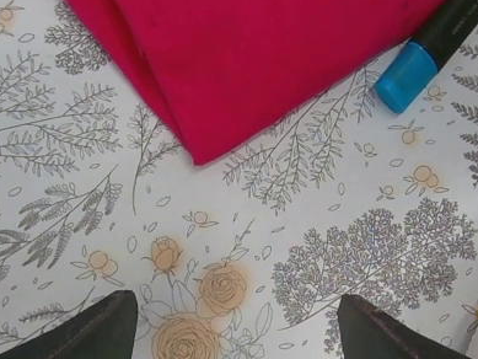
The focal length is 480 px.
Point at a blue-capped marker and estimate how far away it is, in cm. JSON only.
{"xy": [438, 38], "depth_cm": 27.8}
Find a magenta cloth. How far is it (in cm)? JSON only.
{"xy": [227, 37], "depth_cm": 26.3}
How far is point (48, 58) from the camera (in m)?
0.278
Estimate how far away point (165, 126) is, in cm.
28.3
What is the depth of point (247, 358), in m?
0.285
